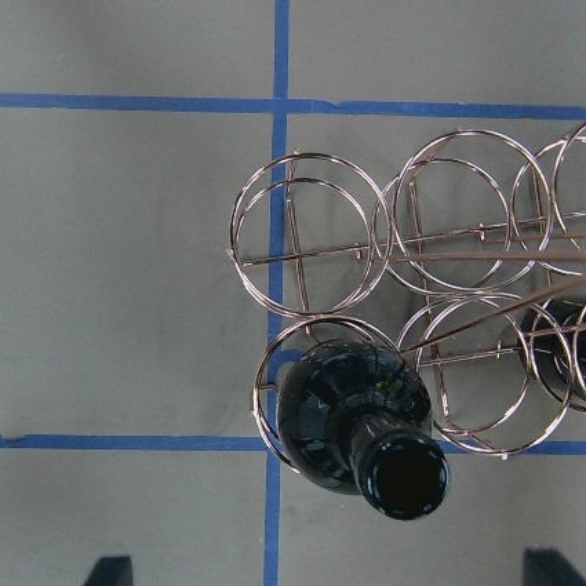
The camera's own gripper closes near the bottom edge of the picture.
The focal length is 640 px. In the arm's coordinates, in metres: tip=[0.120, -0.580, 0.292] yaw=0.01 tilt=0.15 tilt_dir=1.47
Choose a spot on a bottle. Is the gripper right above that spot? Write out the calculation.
Bottle: pixel (353, 410)
Where the gripper would land: (299, 474)
Gap right in the image: about 0.020 m
Gap up in the image: about 0.033 m
Image right, in the arm's axes = (cos(yaw), sin(yaw)) = (cos(0.01), sin(0.01)) = (1.000, 0.010)
Image up, in the arm's axes = (-sin(yaw), cos(yaw)) = (-0.010, 1.000)
Move = gap right * image right + gap up * image up = 0.020 * (1.000, 0.010) + 0.033 * (-0.010, 1.000) = (0.020, 0.033) m
New position = tip + move = (0.120, -0.580) + (0.020, 0.033) = (0.140, -0.547) m
Distance to move = sqrt(0.020^2 + 0.033^2) = 0.039 m
Lined up (within 0.02 m)? 0.039 >= 0.02, so no
